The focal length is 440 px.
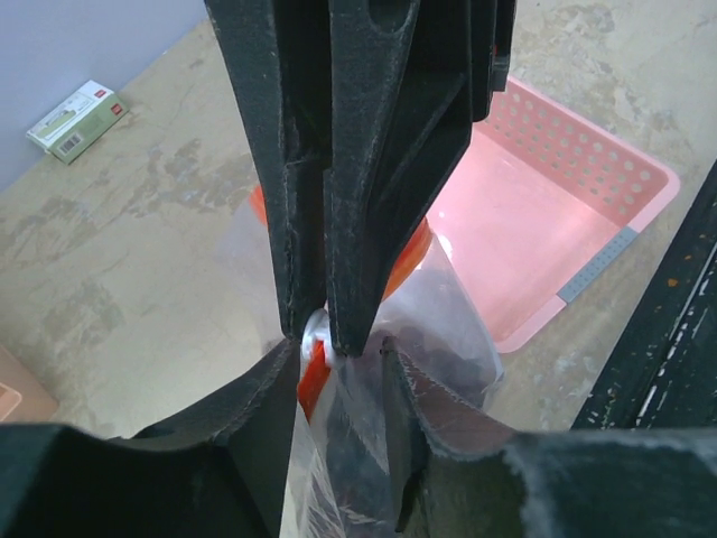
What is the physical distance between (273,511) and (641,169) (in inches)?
14.85

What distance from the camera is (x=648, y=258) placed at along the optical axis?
1.295 feet

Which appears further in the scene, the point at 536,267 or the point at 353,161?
the point at 536,267

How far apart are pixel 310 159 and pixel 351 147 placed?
0.012m

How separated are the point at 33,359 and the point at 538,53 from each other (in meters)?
0.666

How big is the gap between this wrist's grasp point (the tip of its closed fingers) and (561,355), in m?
0.286

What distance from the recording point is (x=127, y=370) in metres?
0.424

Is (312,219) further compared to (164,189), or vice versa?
(164,189)

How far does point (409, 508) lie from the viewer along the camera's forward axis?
0.081m

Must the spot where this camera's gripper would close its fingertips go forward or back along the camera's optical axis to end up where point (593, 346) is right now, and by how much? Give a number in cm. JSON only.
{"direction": "forward", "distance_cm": 22.0}

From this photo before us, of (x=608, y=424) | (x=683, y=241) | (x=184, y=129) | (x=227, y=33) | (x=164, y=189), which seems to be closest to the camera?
(x=227, y=33)

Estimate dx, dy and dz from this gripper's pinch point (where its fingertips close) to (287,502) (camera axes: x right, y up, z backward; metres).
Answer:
(-0.054, -0.161, -0.202)

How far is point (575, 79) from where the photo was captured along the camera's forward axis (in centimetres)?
49.9

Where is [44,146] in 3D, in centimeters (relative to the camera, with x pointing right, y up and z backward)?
(-40.1, 15.8, -53.9)

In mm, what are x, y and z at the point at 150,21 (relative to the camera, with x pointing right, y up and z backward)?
(-305, 358, -614)

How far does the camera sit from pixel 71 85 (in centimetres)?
57.7

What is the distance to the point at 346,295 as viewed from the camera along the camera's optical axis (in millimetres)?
102

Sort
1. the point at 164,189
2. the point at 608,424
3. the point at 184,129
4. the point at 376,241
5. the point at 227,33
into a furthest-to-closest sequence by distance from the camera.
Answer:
the point at 184,129 → the point at 164,189 → the point at 608,424 → the point at 376,241 → the point at 227,33

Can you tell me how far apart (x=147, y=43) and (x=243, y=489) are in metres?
0.725

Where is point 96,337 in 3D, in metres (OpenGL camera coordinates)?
(-0.276, -0.067, -0.445)

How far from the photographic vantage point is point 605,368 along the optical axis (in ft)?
1.181

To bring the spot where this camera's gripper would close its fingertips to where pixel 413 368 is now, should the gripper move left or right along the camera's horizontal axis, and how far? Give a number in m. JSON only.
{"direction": "right", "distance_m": 0.021}

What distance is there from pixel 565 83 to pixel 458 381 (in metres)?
0.467

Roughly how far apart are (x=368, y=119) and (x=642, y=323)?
0.380 meters

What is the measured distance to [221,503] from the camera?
64mm

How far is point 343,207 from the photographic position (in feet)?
0.306

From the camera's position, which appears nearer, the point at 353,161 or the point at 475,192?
the point at 353,161
